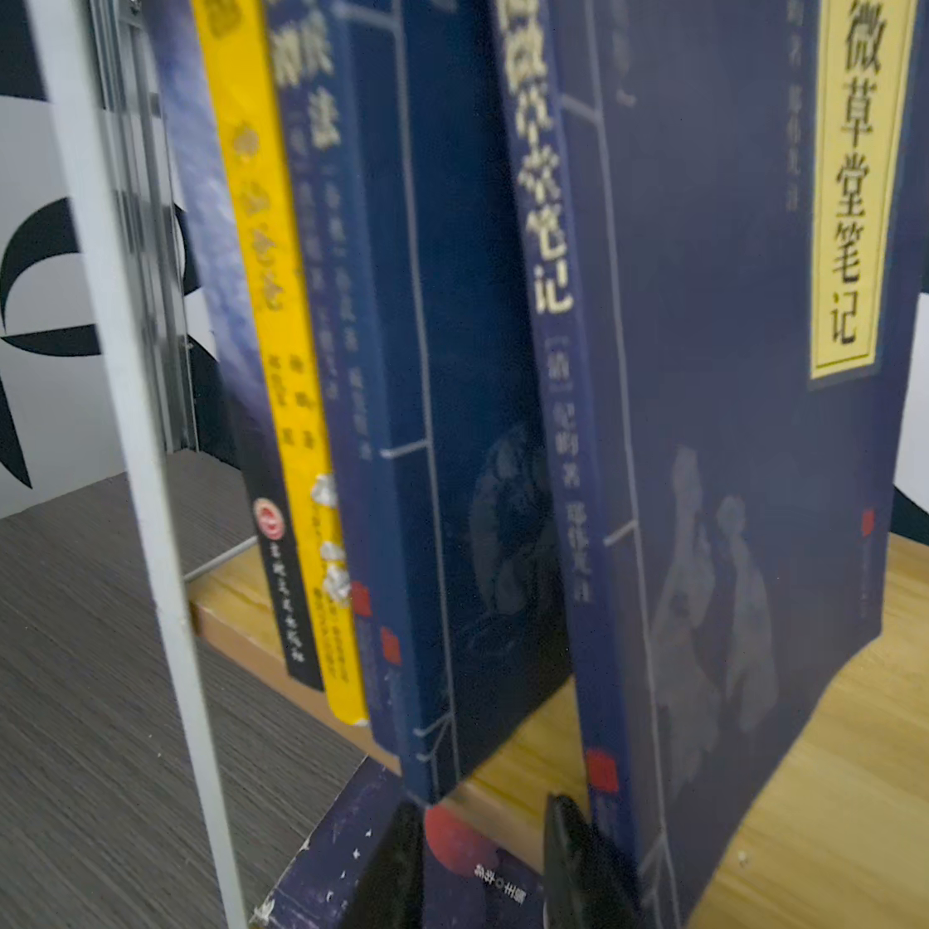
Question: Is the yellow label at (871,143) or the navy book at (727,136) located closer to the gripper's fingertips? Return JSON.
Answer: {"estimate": "navy book"}

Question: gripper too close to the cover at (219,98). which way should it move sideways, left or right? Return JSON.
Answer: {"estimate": "right"}

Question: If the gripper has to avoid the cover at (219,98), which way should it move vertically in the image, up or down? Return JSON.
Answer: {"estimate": "down"}

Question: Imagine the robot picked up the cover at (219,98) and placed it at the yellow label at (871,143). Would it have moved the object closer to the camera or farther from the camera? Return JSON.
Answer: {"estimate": "farther"}

